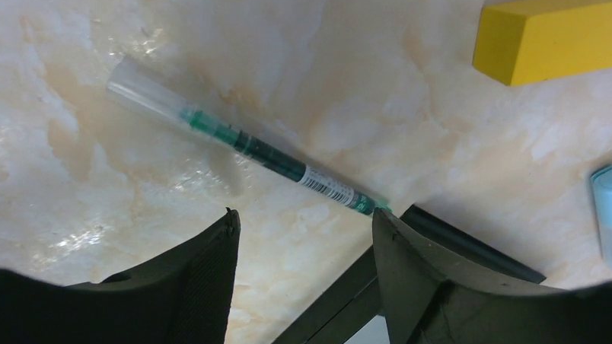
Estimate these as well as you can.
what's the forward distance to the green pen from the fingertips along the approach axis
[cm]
2.2 centimetres.
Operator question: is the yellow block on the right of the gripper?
Yes.
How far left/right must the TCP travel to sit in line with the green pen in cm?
Left 6.5 centimetres.
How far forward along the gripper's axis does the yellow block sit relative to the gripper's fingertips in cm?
2.9 centimetres.
